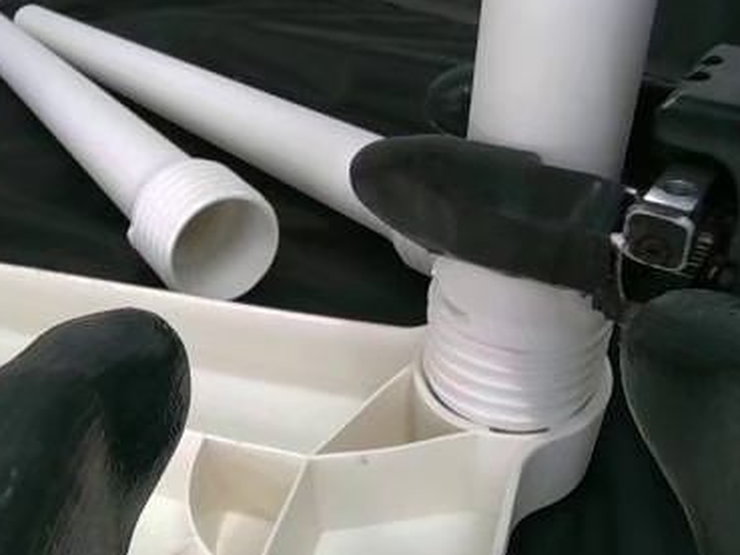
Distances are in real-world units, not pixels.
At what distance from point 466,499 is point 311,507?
0.140ft

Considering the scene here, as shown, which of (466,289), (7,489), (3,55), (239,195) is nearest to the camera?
(7,489)

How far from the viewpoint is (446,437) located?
0.222 meters

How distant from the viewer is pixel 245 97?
394 mm

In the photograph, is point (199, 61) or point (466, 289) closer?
point (466, 289)

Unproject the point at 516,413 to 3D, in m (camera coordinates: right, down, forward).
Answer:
(0.039, 0.037, 0.223)

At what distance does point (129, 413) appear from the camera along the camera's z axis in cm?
8.0

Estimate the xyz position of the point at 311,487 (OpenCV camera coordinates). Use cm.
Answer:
(-1.6, 5.7, 22.0)

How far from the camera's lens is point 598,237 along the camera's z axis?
0.161 metres

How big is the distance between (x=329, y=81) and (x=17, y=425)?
0.468m

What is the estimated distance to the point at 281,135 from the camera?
0.363 metres

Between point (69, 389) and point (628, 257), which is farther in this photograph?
point (628, 257)

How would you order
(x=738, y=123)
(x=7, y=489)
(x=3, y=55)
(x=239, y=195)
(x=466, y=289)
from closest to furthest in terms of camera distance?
(x=7, y=489) < (x=738, y=123) < (x=466, y=289) < (x=239, y=195) < (x=3, y=55)

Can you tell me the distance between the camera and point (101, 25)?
0.609m

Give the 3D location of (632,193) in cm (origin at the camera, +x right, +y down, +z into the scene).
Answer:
(5.2, -1.7, 16.5)

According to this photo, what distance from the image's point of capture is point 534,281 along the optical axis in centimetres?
18.7

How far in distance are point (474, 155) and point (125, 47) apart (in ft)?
1.229

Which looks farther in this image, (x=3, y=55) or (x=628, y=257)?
(x=3, y=55)

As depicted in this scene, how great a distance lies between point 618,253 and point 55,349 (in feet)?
0.371

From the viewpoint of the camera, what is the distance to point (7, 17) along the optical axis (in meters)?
0.598

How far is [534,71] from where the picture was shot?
17.1 cm

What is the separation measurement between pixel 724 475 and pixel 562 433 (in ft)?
0.492

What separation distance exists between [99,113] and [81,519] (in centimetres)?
36.4
